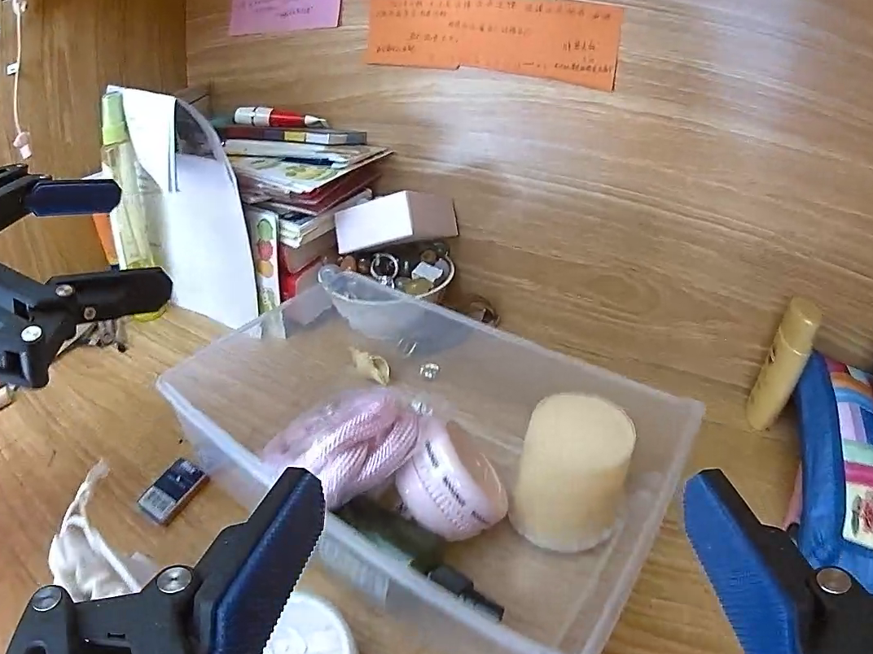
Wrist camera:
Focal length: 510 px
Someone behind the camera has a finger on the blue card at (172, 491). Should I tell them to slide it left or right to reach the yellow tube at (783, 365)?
right
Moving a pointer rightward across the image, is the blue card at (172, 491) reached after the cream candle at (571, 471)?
no
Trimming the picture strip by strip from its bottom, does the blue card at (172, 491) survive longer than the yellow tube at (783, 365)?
no
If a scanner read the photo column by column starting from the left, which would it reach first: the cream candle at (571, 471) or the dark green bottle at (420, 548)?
the dark green bottle
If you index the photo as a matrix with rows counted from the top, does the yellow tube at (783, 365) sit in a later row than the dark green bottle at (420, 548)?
no
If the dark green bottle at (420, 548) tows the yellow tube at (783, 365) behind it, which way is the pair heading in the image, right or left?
left
